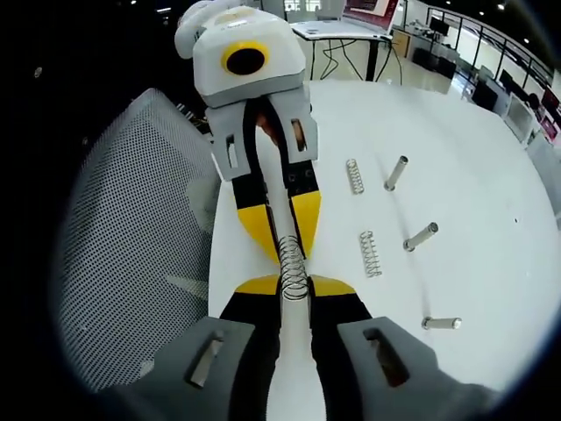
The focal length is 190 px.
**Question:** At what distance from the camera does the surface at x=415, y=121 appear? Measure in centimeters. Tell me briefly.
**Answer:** The range from the camera to the surface at x=415, y=121 is 35.3 cm.

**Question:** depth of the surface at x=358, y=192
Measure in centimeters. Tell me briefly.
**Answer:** Along the camera's viewing axis, the surface at x=358, y=192 is 25.5 cm out.

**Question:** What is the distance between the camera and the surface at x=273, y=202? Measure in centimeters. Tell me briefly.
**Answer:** The distance between the lens and the surface at x=273, y=202 is 25.7 cm.

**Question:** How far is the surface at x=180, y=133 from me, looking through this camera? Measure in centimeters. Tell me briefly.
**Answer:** From where the picture was taken, the surface at x=180, y=133 is about 22.6 cm away.

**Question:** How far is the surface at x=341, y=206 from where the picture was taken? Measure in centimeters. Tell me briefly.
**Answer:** The camera is separated from the surface at x=341, y=206 by 24.6 cm.

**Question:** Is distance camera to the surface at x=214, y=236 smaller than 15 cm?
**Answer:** no

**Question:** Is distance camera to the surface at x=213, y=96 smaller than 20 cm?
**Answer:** yes

